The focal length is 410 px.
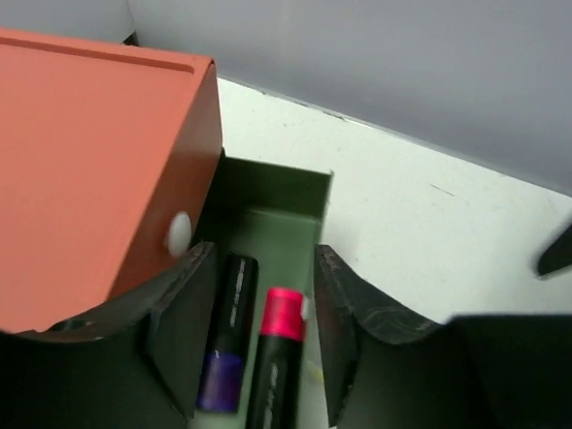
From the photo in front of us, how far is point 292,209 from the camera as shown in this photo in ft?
1.067

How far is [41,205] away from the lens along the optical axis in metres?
0.159

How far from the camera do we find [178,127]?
183 millimetres

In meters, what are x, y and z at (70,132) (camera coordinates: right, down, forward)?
(-0.097, -0.037, 0.180)

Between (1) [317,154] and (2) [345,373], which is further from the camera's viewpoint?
(1) [317,154]

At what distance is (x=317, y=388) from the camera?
13.17 inches

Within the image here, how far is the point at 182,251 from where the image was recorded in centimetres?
19.7

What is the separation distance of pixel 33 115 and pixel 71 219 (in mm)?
66

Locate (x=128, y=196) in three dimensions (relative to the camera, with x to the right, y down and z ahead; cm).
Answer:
(-6.4, -0.7, 16.3)

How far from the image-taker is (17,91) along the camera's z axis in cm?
19.3

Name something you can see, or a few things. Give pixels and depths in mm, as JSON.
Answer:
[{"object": "purple marker", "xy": [226, 369], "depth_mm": 250}, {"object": "pink marker", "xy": [280, 328], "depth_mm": 261}]

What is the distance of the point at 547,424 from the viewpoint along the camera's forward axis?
0.029m

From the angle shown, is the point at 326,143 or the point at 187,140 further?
the point at 326,143

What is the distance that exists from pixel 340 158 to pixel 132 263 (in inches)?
13.46

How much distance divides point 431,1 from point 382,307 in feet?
1.341

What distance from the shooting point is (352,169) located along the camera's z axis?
1.502 ft

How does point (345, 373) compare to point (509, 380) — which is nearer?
point (509, 380)

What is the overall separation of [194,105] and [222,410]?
6.88 inches
